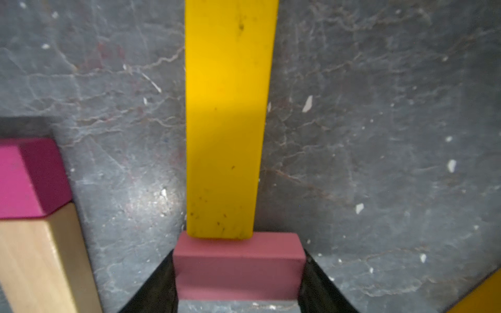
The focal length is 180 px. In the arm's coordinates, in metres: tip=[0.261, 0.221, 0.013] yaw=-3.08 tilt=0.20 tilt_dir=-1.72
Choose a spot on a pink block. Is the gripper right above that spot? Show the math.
Pink block: pixel (239, 271)
Going straight down, the gripper lands at: (243, 256)
Gap right in the picture ≈ -0.003 m
Gap up in the picture ≈ 0.006 m (measured parallel to the ground, though from here the point appears below the landing spot)
Picture right, in the arm's axes = (cos(yaw), sin(yaw)) = (cos(-3.08), sin(-3.08)) = (-0.998, -0.062)
Picture up, in the arm's axes = (-sin(yaw), cos(yaw)) = (0.062, -0.998)
Move = gap right × picture right + gap up × picture up = -0.003 × (-0.998, -0.062) + 0.006 × (0.062, -0.998) = (0.003, -0.006) m
Target = tip + move = (0.261, 0.221) + (0.003, -0.006) = (0.264, 0.215) m
Distance to move = √(0.003² + (-0.006)²) = 0.007 m
Lined up (within 0.02 m)? 0.007 < 0.02, so yes
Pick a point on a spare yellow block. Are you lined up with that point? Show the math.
Spare yellow block: pixel (225, 121)
Going straight down, the gripper lands at: (243, 256)
Gap right in the picture ≈ -0.008 m
Gap up in the picture ≈ 0.069 m
Picture right, in the arm's axes = (cos(yaw), sin(yaw)) = (cos(-3.08), sin(-3.08)) = (-0.998, -0.062)
Picture up, in the arm's axes = (-sin(yaw), cos(yaw)) = (0.062, -0.998)
Move = gap right × picture right + gap up × picture up = -0.008 × (-0.998, -0.062) + 0.069 × (0.062, -0.998) = (0.012, -0.068) m
Target = tip + move = (0.261, 0.221) + (0.012, -0.068) = (0.273, 0.153) m
Distance to move = √(0.012² + (-0.068)²) = 0.069 m
Lined up (within 0.02 m)? 0.069 ≥ 0.02, so no
